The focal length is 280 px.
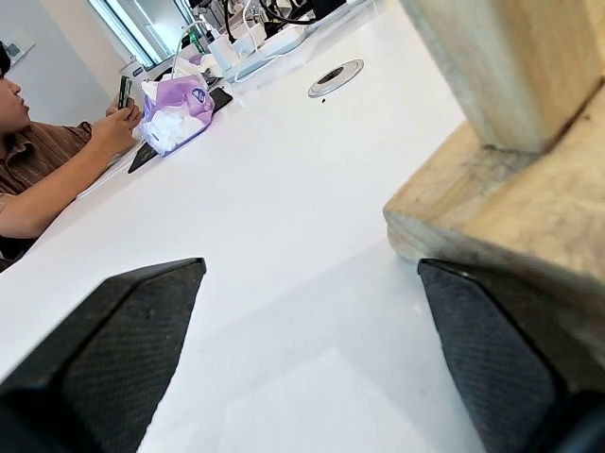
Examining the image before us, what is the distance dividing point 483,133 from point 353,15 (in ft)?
1.651

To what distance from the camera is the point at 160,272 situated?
0.245 feet

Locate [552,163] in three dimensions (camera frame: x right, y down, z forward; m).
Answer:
(0.060, -0.020, 0.070)

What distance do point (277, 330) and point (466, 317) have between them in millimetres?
75

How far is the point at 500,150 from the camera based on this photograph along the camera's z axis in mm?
85

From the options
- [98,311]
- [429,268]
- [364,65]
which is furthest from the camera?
[364,65]

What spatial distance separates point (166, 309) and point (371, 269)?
7.9cm

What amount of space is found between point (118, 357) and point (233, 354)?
0.233 feet

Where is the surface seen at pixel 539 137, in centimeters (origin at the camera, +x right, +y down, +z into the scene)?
(5.7, -2.7, 7.1)

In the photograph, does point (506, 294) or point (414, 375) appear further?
point (414, 375)

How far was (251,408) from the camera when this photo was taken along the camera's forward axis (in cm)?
10.4

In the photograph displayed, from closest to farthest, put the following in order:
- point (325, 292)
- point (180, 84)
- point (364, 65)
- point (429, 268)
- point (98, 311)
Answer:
point (98, 311), point (429, 268), point (325, 292), point (364, 65), point (180, 84)

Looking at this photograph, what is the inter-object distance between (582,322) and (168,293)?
0.318 feet

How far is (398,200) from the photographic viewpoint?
0.311 feet

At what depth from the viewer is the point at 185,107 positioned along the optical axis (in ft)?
1.501

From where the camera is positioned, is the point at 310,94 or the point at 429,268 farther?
the point at 310,94

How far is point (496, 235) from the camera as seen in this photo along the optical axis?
2.75 inches

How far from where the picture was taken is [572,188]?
0.064 m

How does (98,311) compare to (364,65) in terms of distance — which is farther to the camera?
(364,65)

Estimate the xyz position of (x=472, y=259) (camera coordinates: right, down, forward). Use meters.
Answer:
(0.044, 0.003, 0.076)

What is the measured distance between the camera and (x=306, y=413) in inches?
3.65

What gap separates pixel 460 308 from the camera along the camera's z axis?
70 mm

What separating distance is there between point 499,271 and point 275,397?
81 millimetres
